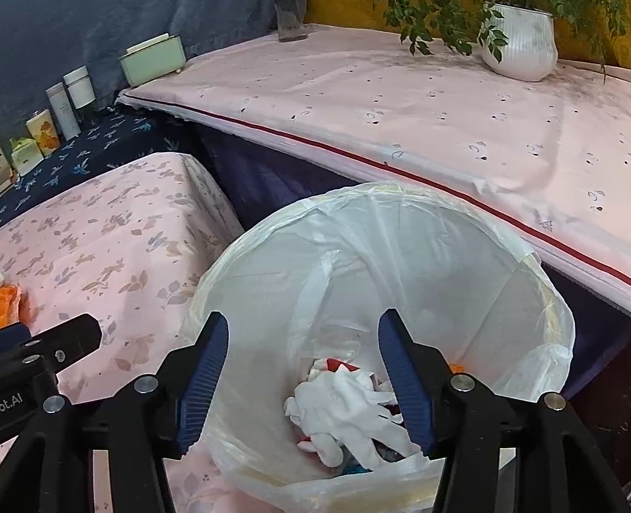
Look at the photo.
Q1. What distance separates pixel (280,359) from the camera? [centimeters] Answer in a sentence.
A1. The z-distance from the camera to pixel (280,359) is 33.8 centimeters.

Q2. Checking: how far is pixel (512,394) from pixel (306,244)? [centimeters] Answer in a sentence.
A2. The distance of pixel (512,394) from pixel (306,244) is about 21.1 centimeters.

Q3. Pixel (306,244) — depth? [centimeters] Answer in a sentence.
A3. From the lens, pixel (306,244) is about 30.1 centimeters away.

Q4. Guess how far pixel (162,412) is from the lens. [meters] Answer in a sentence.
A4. The depth of pixel (162,412) is 0.069 meters.

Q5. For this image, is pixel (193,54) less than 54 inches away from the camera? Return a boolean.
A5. True

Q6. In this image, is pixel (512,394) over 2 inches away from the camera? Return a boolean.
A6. True

